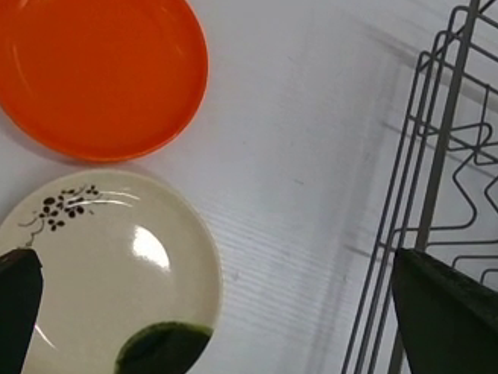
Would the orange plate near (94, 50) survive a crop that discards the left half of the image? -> no
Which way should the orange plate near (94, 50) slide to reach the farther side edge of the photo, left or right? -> right
